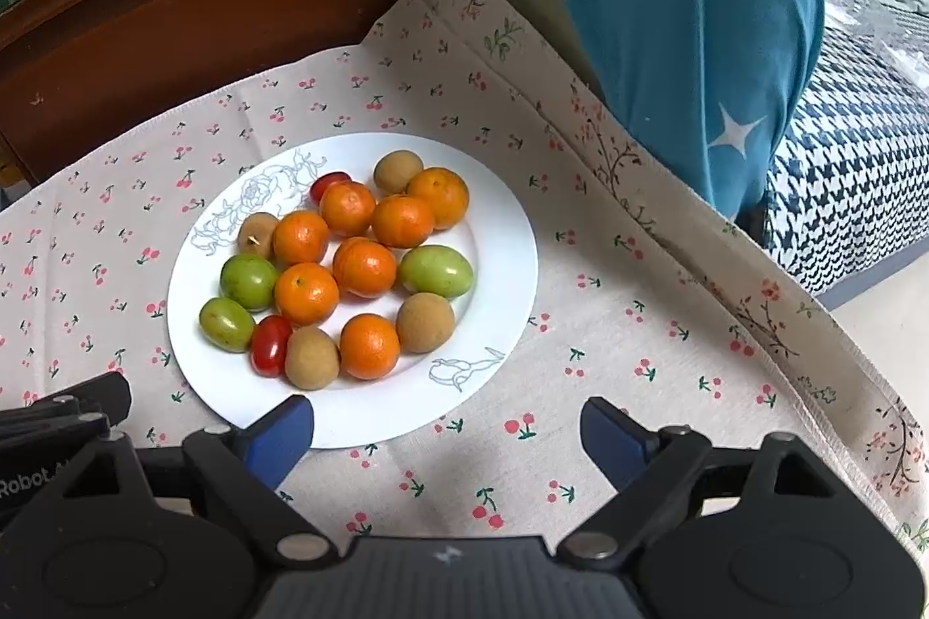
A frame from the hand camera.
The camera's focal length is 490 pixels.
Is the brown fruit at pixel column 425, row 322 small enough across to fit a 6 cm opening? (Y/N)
Y
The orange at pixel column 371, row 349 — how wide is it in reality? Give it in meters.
0.026 m
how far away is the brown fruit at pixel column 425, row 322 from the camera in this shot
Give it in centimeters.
21.7 cm
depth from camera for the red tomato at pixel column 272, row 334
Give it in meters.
0.222 m
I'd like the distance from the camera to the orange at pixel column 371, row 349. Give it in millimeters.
208 mm
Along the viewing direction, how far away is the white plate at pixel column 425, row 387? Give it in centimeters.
21.5 cm
